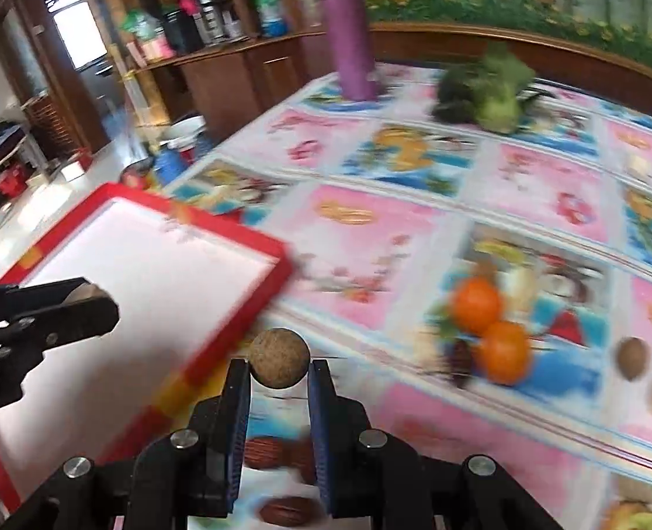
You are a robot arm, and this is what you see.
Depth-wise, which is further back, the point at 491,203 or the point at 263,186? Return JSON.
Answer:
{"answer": "point at 263,186"}
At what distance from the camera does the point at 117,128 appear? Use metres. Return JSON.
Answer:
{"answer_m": 3.217}
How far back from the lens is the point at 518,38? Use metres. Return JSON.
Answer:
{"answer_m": 0.868}
